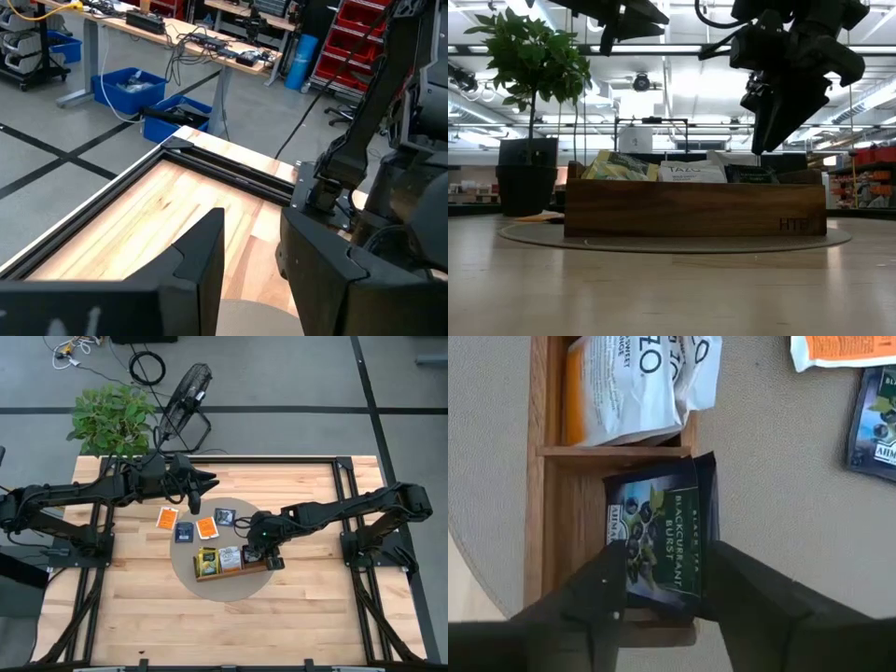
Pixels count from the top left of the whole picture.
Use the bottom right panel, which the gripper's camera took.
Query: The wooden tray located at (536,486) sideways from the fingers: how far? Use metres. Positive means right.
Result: -0.057
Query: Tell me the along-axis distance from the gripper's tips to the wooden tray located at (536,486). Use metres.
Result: 0.046
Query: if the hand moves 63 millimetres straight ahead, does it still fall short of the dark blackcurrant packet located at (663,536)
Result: No.
